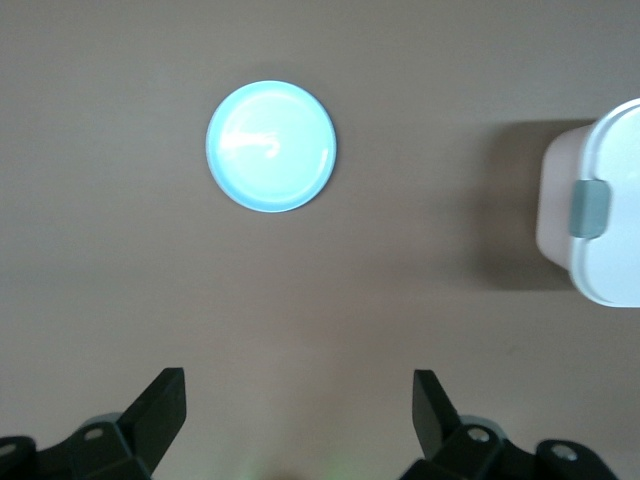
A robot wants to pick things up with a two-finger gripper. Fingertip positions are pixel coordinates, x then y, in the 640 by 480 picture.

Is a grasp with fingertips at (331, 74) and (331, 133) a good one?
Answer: No

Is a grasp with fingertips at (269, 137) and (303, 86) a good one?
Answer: Yes

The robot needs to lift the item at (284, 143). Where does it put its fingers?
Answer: [[248, 82], [271, 142]]

